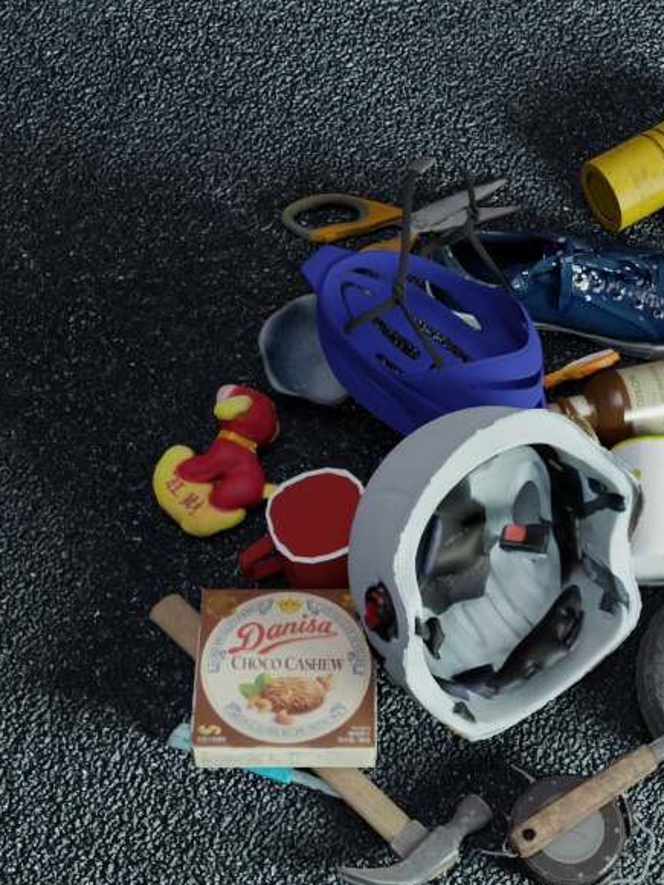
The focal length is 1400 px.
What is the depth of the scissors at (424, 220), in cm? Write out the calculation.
Edges: (284, 226), (518, 207)
Real size across the line of sight ≈ 22.0 cm
Size in the image = √((518 − 284)² + (226 − 207)²) = 235 px
Distance from the camera = focal length × real size / size in the image = 1400 × 22.0 / 235 = 131.1 cm
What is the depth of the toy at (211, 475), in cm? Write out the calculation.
Edges: (275, 405), (175, 521)
Real size across the line of sight ≈ 13.3 cm
Size in the image = √((275 − 175)² + (521 − 405)²) = 153 px
Distance from the camera = focal length × real size / size in the image = 1400 × 13.3 / 153 = 121.7 cm
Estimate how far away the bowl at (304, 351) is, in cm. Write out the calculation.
Edges: (294, 299), (331, 406)
Real size across the line of sight ≈ 10.1 cm
Size in the image = √((331 − 294)² + (406 − 299)²) = 113 px
Distance from the camera = focal length × real size / size in the image = 1400 × 10.1 / 113 = 125.1 cm
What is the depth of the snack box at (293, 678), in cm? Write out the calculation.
Edges: (194, 678), (375, 678)
Real size across the line of sight ≈ 14.5 cm
Size in the image = 375 − 194 = 181 px
Distance from the camera = focal length × real size / size in the image = 1400 × 14.5 / 181 = 112.2 cm
